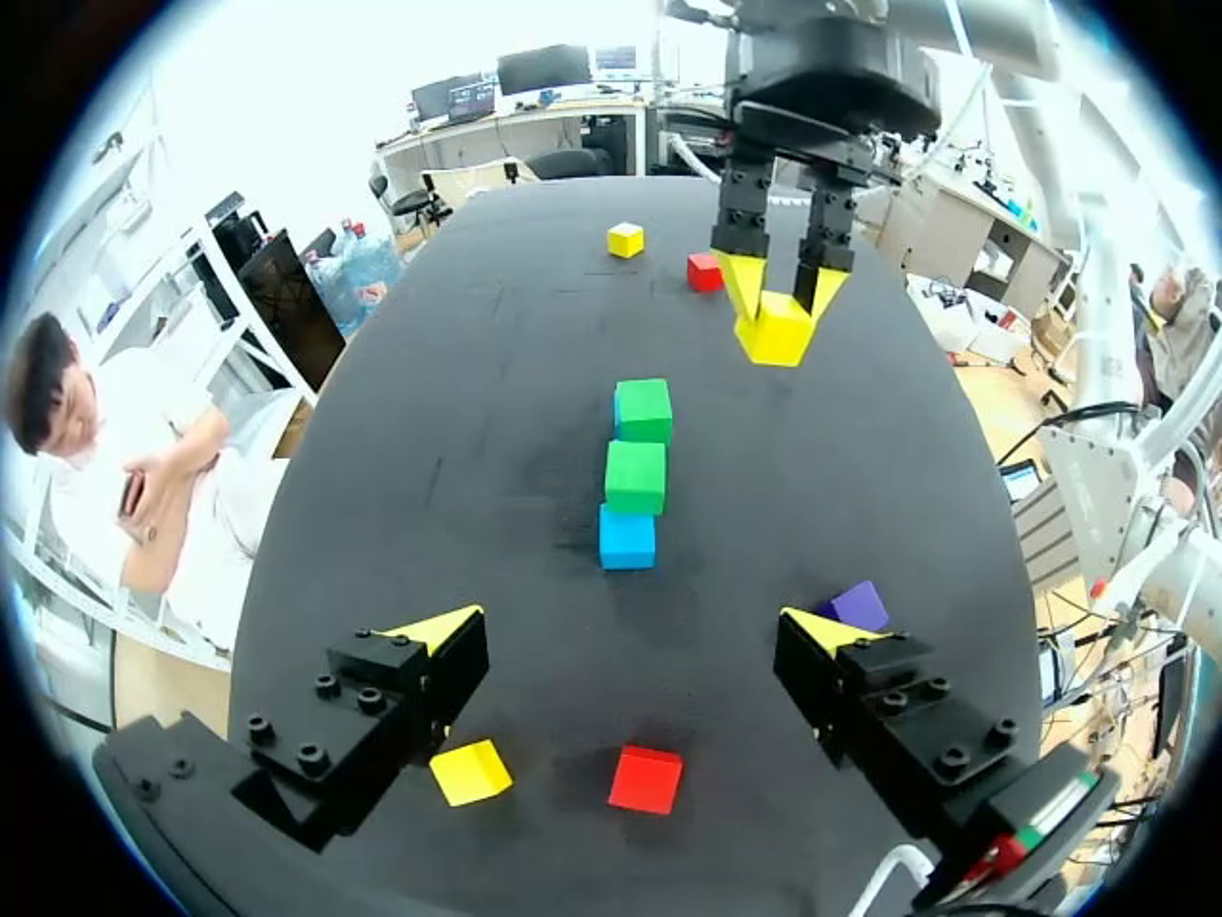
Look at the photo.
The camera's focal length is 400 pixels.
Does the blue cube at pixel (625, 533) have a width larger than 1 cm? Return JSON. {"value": true}
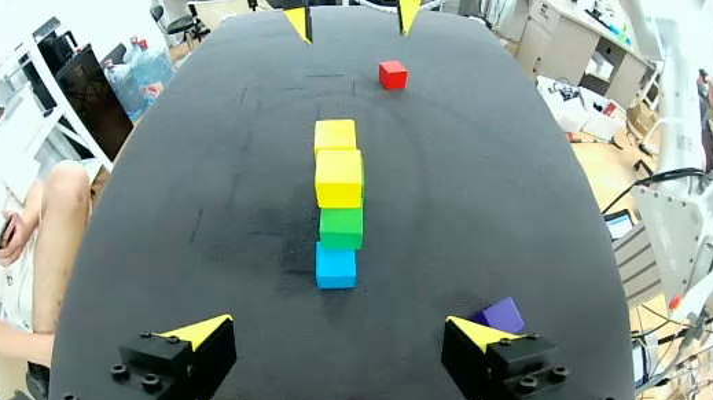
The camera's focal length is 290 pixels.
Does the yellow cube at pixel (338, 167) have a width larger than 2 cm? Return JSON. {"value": true}
